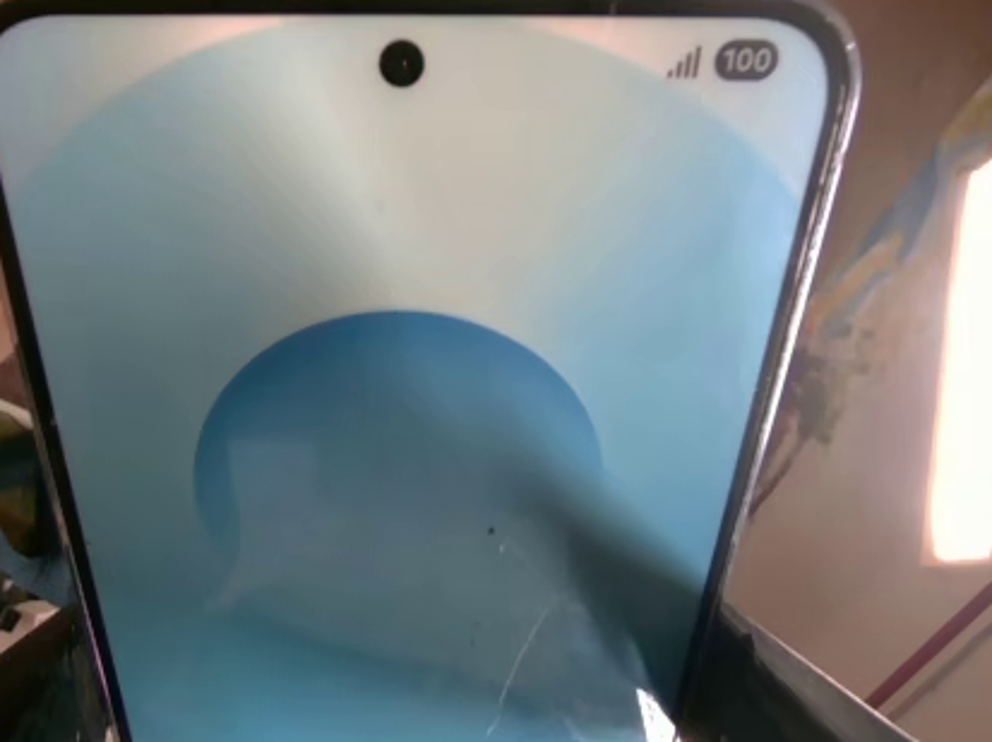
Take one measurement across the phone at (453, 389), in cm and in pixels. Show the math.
Real size ≈ 7.3 cm
Edges: (30, 389), (777, 389)
Apparent size = 777 - 30 = 747 px
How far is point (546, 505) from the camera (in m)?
0.082
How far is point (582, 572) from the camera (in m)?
0.085
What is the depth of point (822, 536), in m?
2.457
